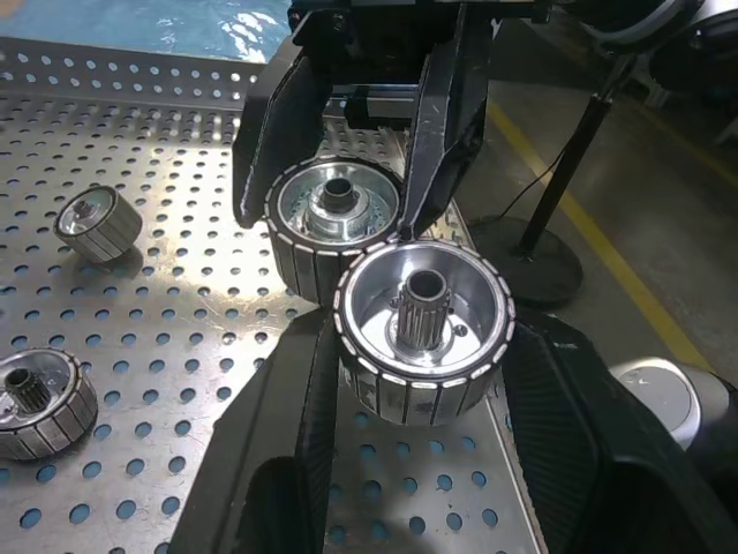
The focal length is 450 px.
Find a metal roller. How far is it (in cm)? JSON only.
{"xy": [423, 311], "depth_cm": 9.0}
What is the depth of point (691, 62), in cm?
27.4
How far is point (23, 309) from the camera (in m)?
0.208
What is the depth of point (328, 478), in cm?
8.0
